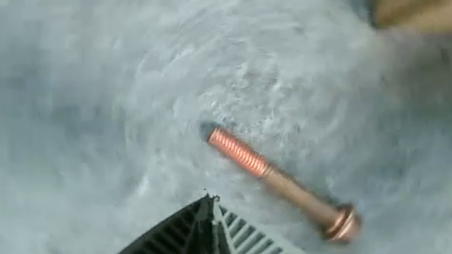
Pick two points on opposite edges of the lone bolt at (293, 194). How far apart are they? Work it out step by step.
Physical span ~ 7.8 cm
Opposite edges: (207, 142), (356, 232)
Span in pixels = sqrt((356 - 207)**2 + (232 - 142)**2) = 174 px
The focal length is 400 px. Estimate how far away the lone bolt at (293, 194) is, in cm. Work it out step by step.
Distance from the camera = focal length * physical span / span in pixels = 400 * 7.8 / 174 = 17.9 cm
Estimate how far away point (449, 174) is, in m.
0.19
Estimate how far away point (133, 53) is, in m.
0.17
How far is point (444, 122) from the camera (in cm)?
18.4
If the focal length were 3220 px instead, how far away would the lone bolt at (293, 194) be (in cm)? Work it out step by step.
Distance from the camera = focal length * physical span / span in pixels = 3220 * 7.8 / 174 = 144.3 cm
